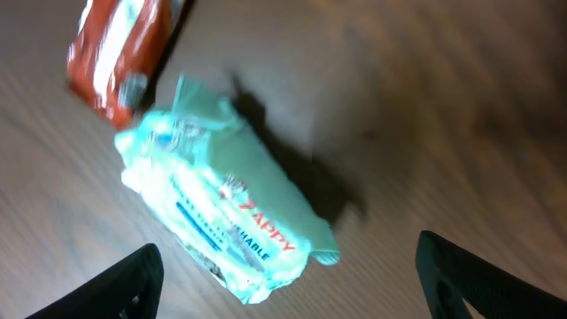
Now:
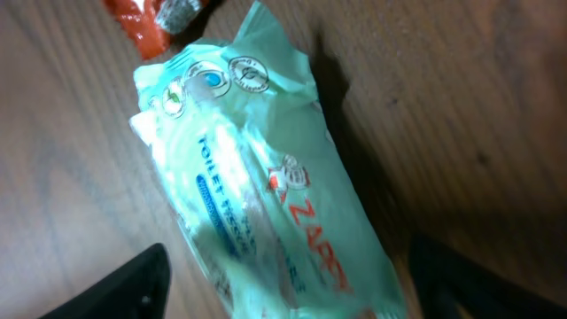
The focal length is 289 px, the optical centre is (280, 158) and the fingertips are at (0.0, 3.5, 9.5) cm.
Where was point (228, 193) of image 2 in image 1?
[198, 209]
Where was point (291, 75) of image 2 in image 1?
[217, 119]
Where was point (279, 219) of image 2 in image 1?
[234, 215]
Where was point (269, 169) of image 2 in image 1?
[217, 186]
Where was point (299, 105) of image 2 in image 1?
[230, 135]
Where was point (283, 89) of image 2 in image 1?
[214, 130]
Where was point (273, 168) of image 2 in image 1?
[219, 185]
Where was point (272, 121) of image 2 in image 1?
[212, 153]
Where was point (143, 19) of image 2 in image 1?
[110, 106]
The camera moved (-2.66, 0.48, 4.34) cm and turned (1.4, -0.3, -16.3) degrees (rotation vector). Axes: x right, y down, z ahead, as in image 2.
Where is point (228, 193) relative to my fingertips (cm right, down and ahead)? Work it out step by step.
Match in image 1: (198, 209)
Lens distortion: small
Without the rotation = (198, 209) rotated by (-1.4, 0.3, 16.3) degrees = (187, 191)
Shift in x = 187 − 228 = -41 px
Pixels from centre = 187 − 280 = -93 px
Depth = (focal length × move right − pixels from centre × move ahead) ÷ shift = (289 × (-2.66) − (-93) × 4.34) ÷ (-41) = (-768.74 − (-403.62)) ÷ (-41) = -365.12 ÷ (-41) = 8.9 cm
Right of the camera = (x − centre x) × depth ÷ focal length = (228 − 280) × 8.9 ÷ 289 = -1.6 cm
Down from the camera = (y − centre y) × depth ÷ focal length = (193 − 158) × 8.9 ÷ 289 = 1.1 cm
From the fingertips = (right, down, depth) − fingertips = (-1.6, 1.1, 8.9) − (0.0, 3.5, 9.5) = (-1.6, -2.4, -0.6) cm
Between the fingers? no
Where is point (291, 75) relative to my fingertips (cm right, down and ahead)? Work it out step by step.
Match in image 1: (217, 119)
Lens distortion: small
Without the rotation = (217, 119) rotated by (-1.4, 0.3, 16.3) degrees = (231, 110)
Shift in x = 231 − 291 = -60 px
Pixels from centre = 231 − 280 = -49 px
Depth = (focal length × move right − pixels from centre × move ahead) ÷ shift = (289 × (-2.66) − (-49) × 4.34) ÷ (-60) = (-768.74 − (-212.66)) ÷ (-60) = -556.08 ÷ (-60) = 9.3 cm
Right of the camera = (x − centre x) × depth ÷ focal length = (291 − 280) × 9.3 ÷ 289 = 0.4 cm
Down from the camera = (y − centre y) × depth ÷ focal length = (75 − 158) × 9.3 ÷ 289 = -2.7 cm
From the fingertips = (right, down, depth) − fingertips = (0.4, -2.7, 9.3) − (0.0, 3.5, 9.5) = (0.4, -6.2, -0.2) cm
Between the fingers? no
